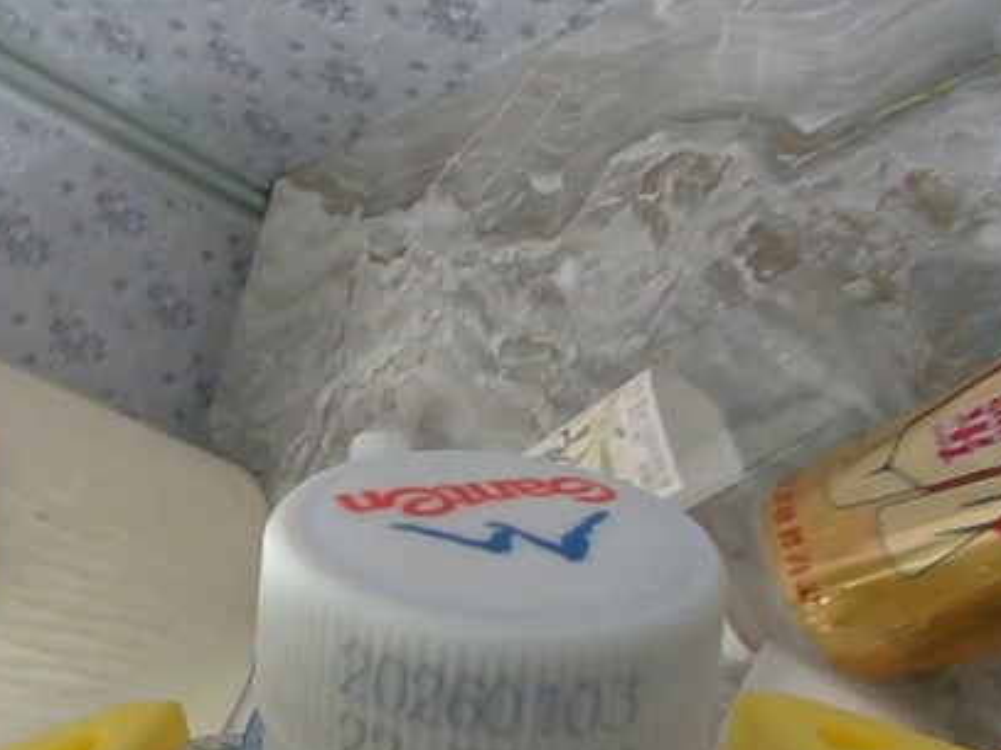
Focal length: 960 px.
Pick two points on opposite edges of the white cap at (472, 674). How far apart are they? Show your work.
True size ≈ 3.8 cm
Edge pixels: (256, 663), (712, 688)
Size in the image = √((712 - 256)² + (688 - 663)²) = 457 px
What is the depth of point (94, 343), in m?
0.772
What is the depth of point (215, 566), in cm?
56.4
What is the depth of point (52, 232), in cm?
75.9
